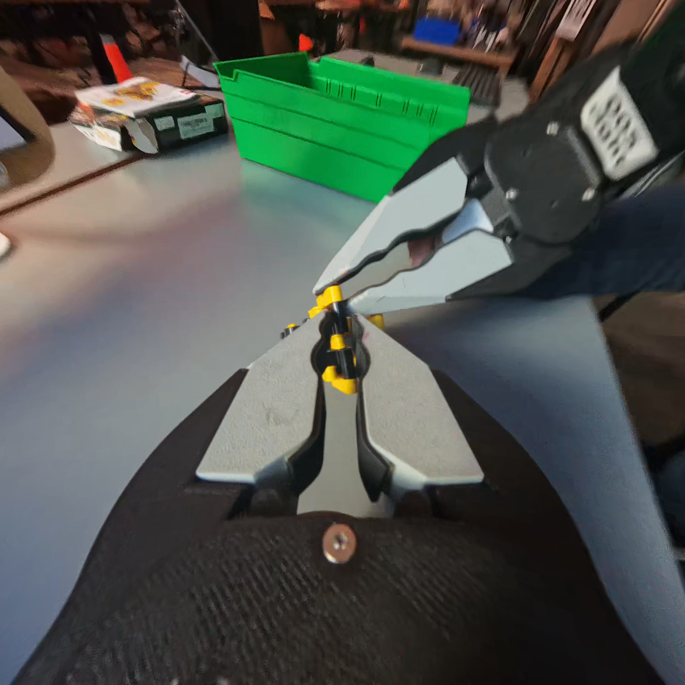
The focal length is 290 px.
What's the range from the camera to the grey table located at 148,297 (m)?
=> 0.241 m
How far does the surface at 452,285 lie from the point of view of this shot (m)?
=> 0.152 m
i need the depth for the green bin located at 333,122
(in m)
=> 0.333 m
what is distance of the surface at 98,233 to the camera
(in m)
=> 0.285 m
Need depth of the surface at 367,625 from the camera. (in m)
=> 0.041 m
Which sits in front relative to the camera, the surface at 387,413 or the surface at 355,208?
=> The surface at 387,413
Depth of the surface at 243,275 from the viewer (m)?
=> 0.269 m
